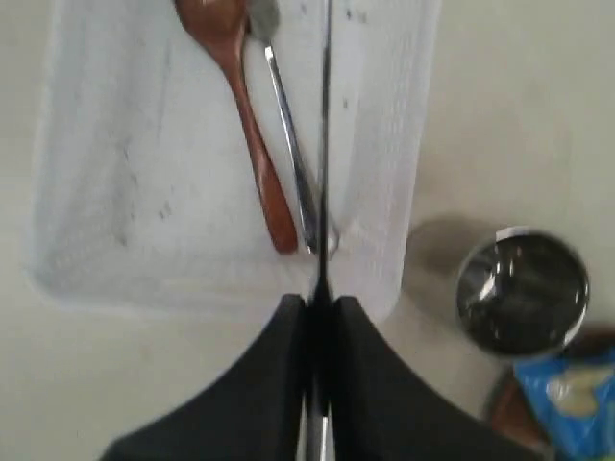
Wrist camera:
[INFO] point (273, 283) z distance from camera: 28.9 cm
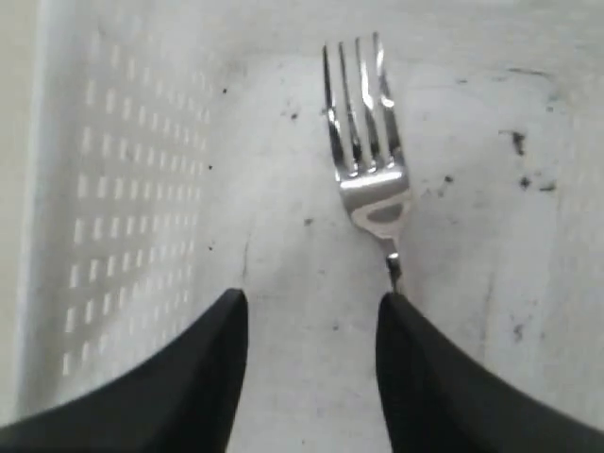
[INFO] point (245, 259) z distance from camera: 18.3 cm
